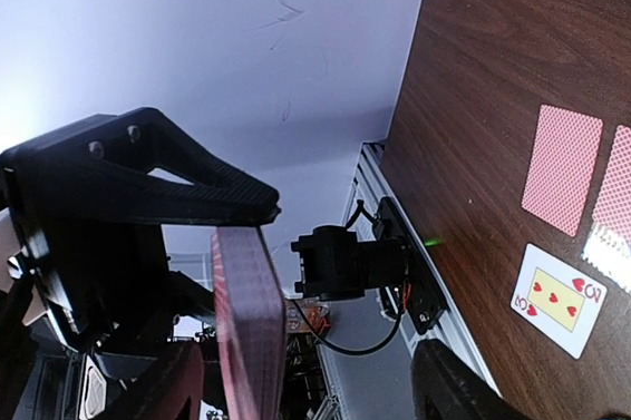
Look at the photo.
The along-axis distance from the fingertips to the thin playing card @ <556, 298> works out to 11.0 centimetres.
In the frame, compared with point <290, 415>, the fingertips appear higher.
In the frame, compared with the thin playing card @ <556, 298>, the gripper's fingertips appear lower.
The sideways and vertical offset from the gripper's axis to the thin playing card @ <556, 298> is 19.7 centimetres right and 10.5 centimetres down.
